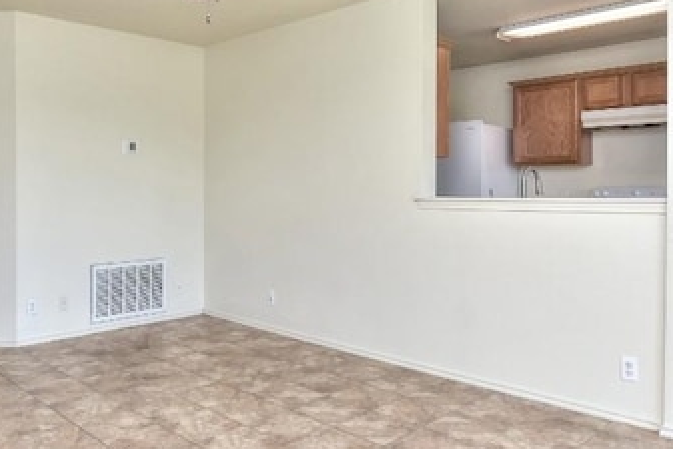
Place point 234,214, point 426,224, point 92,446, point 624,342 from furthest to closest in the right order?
point 234,214 > point 426,224 > point 624,342 > point 92,446

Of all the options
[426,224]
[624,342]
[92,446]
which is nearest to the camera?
[92,446]

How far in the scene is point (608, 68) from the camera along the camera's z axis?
5559mm

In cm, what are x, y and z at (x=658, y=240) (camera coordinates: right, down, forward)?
(151, 7, 320)

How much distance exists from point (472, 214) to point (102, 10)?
2870 millimetres

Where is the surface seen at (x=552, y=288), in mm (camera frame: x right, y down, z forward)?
(1141, 336, 3581)

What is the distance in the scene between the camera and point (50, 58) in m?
4.49

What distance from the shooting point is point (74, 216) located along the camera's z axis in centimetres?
471

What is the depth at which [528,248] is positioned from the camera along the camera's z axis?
12.0ft

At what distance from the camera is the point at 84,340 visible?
4.64 m

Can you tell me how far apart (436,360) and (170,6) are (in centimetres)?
293

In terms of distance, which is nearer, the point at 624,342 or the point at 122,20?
the point at 624,342

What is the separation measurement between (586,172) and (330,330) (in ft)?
9.48

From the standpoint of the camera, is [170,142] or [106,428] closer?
[106,428]

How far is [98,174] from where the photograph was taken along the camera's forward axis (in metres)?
4.84

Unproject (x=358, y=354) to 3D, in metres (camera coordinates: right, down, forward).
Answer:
(0.13, 0.88, 4.46)

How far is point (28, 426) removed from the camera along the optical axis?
9.80 feet

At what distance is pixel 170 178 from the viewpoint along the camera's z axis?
534 cm

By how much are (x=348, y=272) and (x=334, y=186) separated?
0.62 m

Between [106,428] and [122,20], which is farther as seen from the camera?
[122,20]

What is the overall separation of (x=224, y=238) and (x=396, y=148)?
192 centimetres

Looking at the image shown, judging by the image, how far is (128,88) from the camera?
500cm

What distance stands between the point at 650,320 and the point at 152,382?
2.67 m
